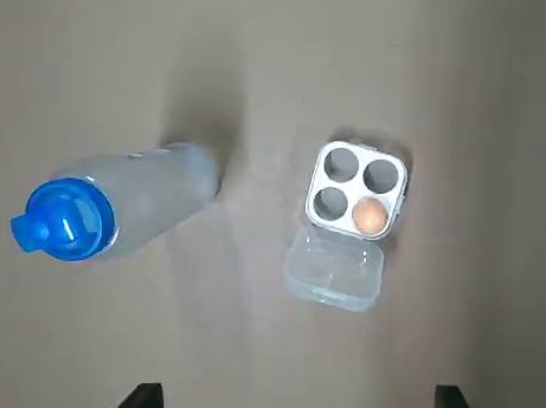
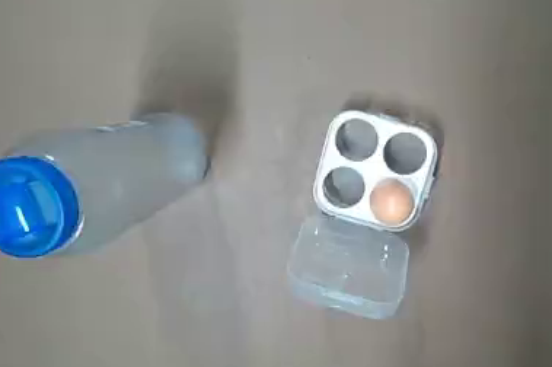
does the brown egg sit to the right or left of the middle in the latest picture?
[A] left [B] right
B
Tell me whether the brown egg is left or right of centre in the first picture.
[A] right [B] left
A
